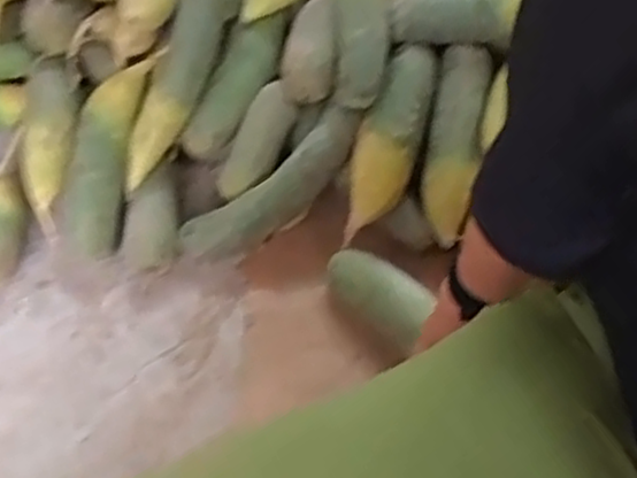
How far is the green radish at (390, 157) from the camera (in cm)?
85.0
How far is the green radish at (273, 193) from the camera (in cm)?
86.9
